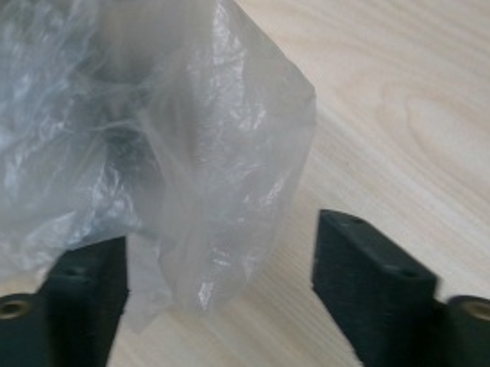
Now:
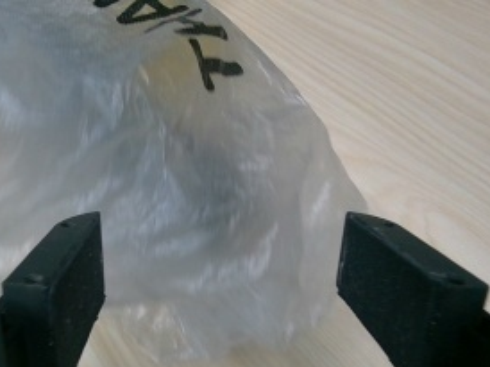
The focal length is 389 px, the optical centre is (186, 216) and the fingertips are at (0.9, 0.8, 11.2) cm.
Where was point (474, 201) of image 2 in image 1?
[468, 76]
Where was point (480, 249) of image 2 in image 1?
[475, 138]
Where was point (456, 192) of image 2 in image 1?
[445, 68]
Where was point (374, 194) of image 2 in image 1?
[340, 85]
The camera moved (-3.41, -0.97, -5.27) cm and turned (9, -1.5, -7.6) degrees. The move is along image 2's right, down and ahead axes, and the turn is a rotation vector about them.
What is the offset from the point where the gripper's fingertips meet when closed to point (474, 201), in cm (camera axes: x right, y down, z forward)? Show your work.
Same point in image 1: (468, 76)
Lens distortion: small
Without the rotation = (468, 76) rotated by (-9, 1.5, 7.6) degrees = (485, 177)
Parallax in y = 177 − 201 = -24 px
Pixels from centre = 177 − 216 = -39 px
Depth = (focal length × move down − pixels from centre × move ahead) ÷ parallax = (389 × (-0.97) − (-39) × (-5.27)) ÷ (-24) = (-377.33 − 205.53) ÷ (-24) = -582.86 ÷ (-24) = 24.3 cm
Right of the camera ≈ 18.2 cm
Down from the camera ≈ -0.9 cm
From the fingertips = (right, down, depth) − fingertips = (18.2, -0.9, 24.3) − (0.9, 0.8, 11.2) = (17.3, -1.7, 13.1) cm
If I closed now, would that point be between the fingertips? no
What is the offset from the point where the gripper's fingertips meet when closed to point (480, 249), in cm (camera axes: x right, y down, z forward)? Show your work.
Same point in image 1: (475, 138)
Lens distortion: small
Without the rotation = (475, 138) rotated by (-9, 1.5, 7.6) degrees = (492, 239)
Parallax in x = 492 − 480 = 12 px
Pixels from centre = 492 − 186 = 306 px
Depth = (focal length × move right − pixels from centre × move ahead) ÷ parallax = (389 × (-3.41) − 306 × (-5.27)) ÷ 12 = (-1326.49 − (-1612.62)) ÷ 12 = 286.13 ÷ 12 = 23.8 cm
Right of the camera ≈ 18.2 cm
Down from the camera ≈ 2.0 cm
From the fingertips = (right, down, depth) − fingertips = (18.2, 2.0, 23.8) − (0.9, 0.8, 11.2) = (17.3, 1.2, 12.6) cm
If I closed now, would that point be between the fingertips? no
